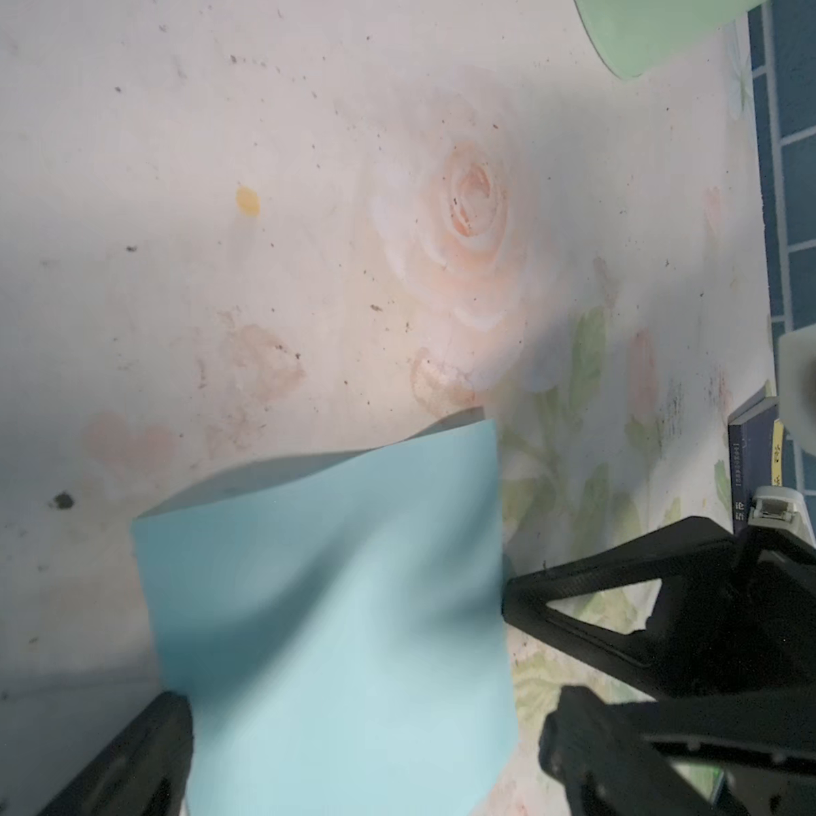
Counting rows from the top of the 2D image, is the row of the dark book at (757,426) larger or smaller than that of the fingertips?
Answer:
smaller
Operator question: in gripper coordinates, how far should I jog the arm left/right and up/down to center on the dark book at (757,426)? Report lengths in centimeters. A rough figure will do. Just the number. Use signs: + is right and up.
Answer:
(32, -7)
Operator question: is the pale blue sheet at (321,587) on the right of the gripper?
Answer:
no
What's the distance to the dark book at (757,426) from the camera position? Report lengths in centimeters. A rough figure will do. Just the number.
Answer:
38
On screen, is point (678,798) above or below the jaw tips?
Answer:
below
